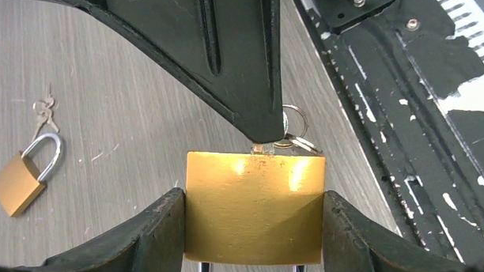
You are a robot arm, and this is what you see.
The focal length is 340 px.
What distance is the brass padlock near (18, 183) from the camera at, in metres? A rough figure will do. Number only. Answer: 0.39
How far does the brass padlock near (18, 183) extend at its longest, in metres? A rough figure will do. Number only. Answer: 0.10
